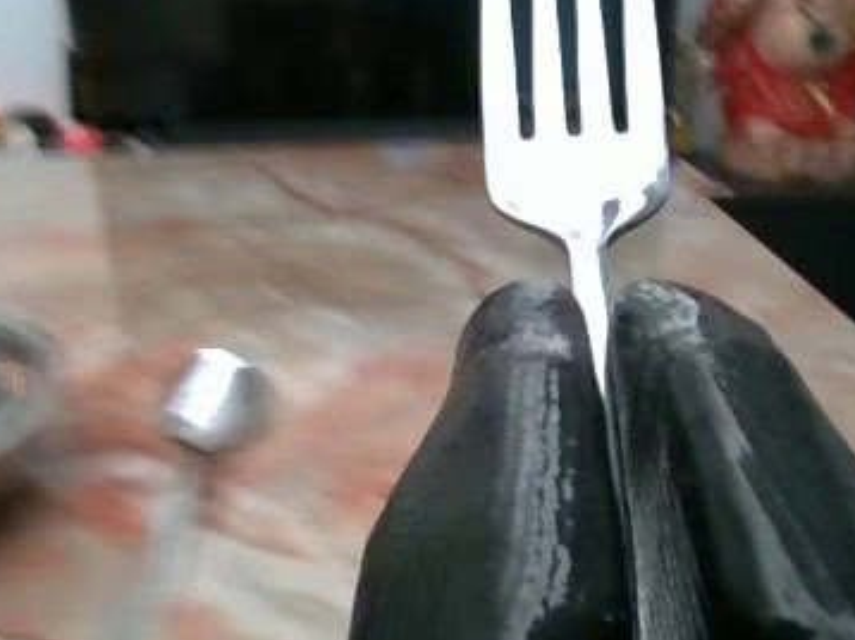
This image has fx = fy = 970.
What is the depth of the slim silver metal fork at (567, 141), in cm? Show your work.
True span ≈ 2.3 cm
Endpoints: (486, 147), (662, 136)
Span in pixels = √((662 − 486)² + (147 − 136)²) = 176 px
Distance from the camera = focal length × true span / span in pixels = 970 × 2.3 / 176 = 12.7 cm
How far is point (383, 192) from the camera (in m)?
0.81
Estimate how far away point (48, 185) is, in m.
0.89
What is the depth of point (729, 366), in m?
0.07
